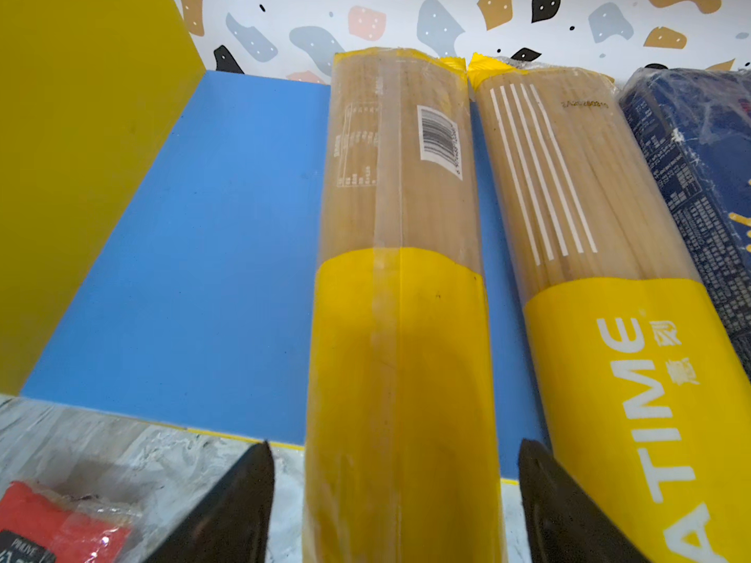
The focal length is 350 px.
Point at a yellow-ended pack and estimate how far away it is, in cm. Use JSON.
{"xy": [662, 437], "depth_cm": 10.9}
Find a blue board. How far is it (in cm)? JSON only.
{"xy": [180, 343], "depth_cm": 15.5}
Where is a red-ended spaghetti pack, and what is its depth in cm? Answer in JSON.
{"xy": [40, 527], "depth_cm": 21.8}
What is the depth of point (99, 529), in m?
0.223
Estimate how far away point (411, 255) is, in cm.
13.4
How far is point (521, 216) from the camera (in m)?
0.160
